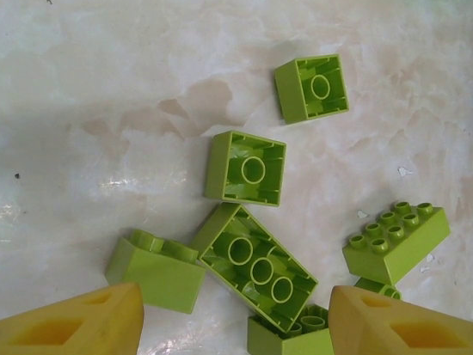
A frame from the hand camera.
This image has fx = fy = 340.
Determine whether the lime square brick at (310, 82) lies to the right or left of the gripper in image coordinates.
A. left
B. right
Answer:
B
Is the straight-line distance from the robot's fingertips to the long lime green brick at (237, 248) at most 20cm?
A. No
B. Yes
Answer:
B
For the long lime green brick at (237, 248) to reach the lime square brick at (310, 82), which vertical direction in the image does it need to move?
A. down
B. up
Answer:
B
